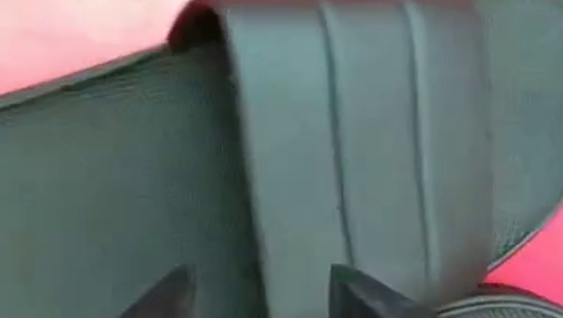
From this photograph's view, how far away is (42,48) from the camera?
0.162 m

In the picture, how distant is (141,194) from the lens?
0.162 meters

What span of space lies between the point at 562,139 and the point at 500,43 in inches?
1.73

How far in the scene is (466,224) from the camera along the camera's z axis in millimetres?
177

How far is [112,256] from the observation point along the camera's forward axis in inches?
6.33

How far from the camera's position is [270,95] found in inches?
5.57

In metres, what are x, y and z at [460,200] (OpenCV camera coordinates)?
(0.057, 0.014, 0.175)

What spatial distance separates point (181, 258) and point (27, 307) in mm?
52

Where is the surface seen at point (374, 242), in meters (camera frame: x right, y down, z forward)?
(0.027, 0.025, 0.157)

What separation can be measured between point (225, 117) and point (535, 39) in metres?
0.115

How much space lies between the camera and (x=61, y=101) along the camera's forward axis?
0.508 ft

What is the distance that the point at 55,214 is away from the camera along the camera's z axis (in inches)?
6.15

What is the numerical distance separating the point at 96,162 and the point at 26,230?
31 millimetres

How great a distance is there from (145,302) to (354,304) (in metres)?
0.035

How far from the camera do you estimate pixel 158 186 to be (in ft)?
0.535

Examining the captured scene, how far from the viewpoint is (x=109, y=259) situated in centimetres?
16.1

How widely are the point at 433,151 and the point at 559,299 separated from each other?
104 mm

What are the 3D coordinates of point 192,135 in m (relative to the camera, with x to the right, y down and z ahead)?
(-0.029, -0.008, 0.164)
